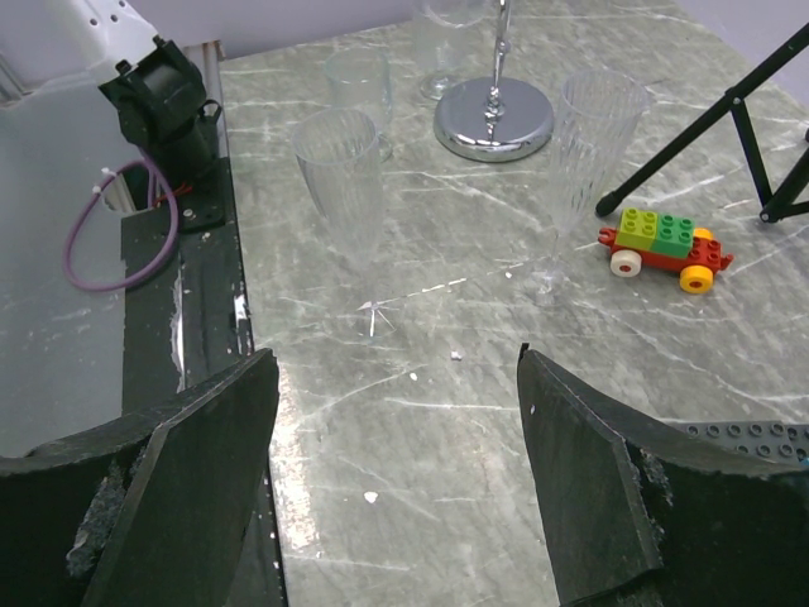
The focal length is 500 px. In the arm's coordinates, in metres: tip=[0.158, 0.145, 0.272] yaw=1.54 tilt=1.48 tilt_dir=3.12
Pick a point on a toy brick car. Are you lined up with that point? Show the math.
Toy brick car: at (664, 239)
Going straight down, the gripper lands at: (434, 531)
Error right in the image ≈ 0.215 m
Error up in the image ≈ 0.236 m
Image right, in the arm's axes = (cos(yaw), sin(yaw)) = (cos(1.54), sin(1.54)) = (0.031, 1.000)
Image up, in the arm's axes = (-sin(yaw), cos(yaw)) = (-1.000, 0.031)
Move = error right × image right + error up × image up = 0.215 × (0.031, 1.000) + 0.236 × (-1.000, 0.031) = (-0.229, 0.222) m
Goal = tip + move = (0.158, 0.145) + (-0.229, 0.222) = (-0.071, 0.367) m
Distance to move = √((-0.229)² + 0.222²) = 0.319 m
Lined up (within 0.02 m)? 0.319 ≥ 0.02, so no
